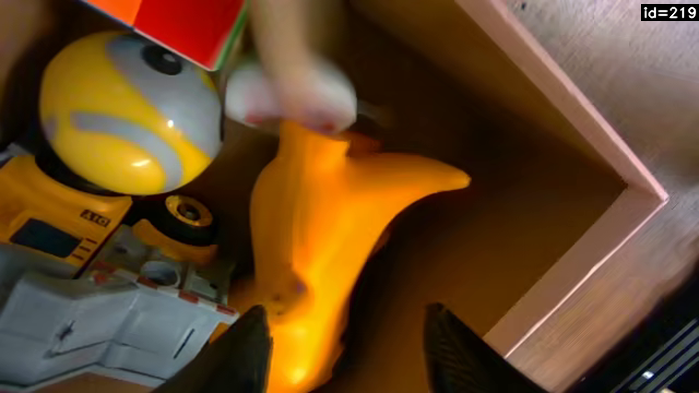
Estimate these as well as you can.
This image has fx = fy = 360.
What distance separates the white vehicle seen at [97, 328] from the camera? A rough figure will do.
12 cm

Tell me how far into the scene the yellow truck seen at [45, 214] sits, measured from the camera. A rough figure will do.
12 cm

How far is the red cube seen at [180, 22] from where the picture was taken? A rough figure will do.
11 cm

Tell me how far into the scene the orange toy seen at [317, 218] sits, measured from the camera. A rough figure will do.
13 cm

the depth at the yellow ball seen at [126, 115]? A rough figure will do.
11 cm

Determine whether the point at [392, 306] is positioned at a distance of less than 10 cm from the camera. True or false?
False

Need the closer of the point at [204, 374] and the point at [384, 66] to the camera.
The point at [204, 374]

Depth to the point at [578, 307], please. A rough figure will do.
28 cm

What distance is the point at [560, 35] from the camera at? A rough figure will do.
18 cm

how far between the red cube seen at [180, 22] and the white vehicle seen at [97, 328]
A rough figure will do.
10 cm

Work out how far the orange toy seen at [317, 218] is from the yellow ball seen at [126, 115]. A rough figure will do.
7 cm

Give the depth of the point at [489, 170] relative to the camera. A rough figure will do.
17 cm

